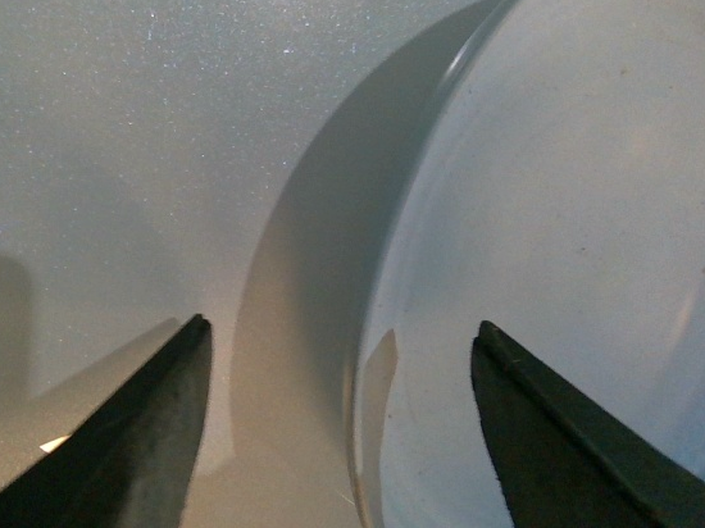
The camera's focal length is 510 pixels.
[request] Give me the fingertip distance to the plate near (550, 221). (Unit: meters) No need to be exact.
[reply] 0.07
